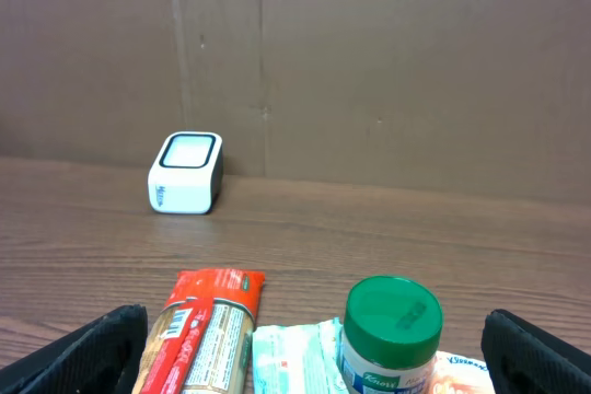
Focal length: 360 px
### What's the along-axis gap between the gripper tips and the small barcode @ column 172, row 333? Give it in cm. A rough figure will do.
Approximately 13 cm.

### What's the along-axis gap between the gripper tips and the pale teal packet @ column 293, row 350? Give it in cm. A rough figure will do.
Approximately 13 cm.

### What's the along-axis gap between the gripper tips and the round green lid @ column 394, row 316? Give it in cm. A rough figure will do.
Approximately 11 cm.

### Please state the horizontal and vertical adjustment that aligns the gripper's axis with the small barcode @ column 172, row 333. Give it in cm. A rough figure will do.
Left: 11 cm, down: 14 cm.

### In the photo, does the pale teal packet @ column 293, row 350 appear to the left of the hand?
Yes.

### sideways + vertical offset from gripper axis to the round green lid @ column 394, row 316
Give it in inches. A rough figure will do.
Right: 2 in, down: 4 in.

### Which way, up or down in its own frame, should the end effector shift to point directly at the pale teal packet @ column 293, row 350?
Down.

